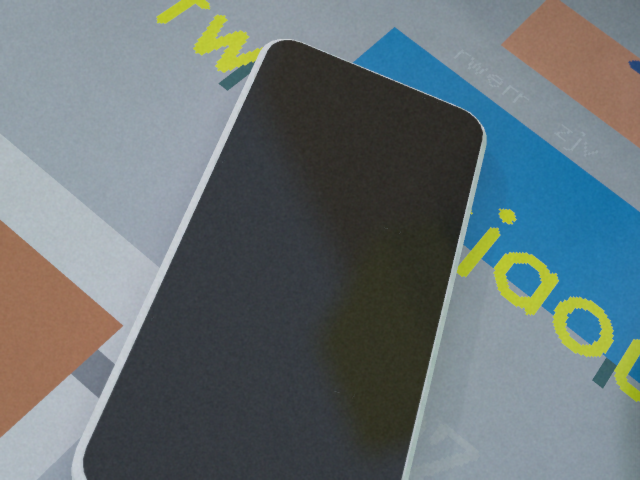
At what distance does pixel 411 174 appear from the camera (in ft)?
0.885

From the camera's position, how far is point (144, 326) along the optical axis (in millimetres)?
223

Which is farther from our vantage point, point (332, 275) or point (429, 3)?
point (429, 3)

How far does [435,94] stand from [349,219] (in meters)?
0.067

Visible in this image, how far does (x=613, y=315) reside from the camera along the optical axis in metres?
0.273

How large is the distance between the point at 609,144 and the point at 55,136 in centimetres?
17.4

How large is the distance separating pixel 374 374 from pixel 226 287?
0.042 meters

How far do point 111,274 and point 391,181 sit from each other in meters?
0.081

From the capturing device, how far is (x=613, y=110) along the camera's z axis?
319 millimetres

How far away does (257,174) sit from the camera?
25.5 centimetres

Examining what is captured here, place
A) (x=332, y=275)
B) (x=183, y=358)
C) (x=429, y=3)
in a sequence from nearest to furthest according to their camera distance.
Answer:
(x=183, y=358), (x=332, y=275), (x=429, y=3)

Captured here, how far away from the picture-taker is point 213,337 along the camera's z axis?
22.6cm

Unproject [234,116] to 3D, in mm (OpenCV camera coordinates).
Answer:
(-24, -34, 264)

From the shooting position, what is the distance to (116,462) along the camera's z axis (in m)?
0.205

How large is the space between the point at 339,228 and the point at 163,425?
72 millimetres

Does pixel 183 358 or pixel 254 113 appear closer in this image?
pixel 183 358

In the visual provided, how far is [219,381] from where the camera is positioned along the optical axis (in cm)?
22.1

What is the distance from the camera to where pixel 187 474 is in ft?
0.681

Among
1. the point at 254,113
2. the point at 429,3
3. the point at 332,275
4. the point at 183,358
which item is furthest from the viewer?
the point at 429,3

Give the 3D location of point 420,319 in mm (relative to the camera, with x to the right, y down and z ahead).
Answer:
(26, 20, 245)

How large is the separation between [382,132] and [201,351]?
0.089m

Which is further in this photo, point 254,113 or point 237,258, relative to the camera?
point 254,113

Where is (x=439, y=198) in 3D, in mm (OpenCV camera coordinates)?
(34, -12, 268)
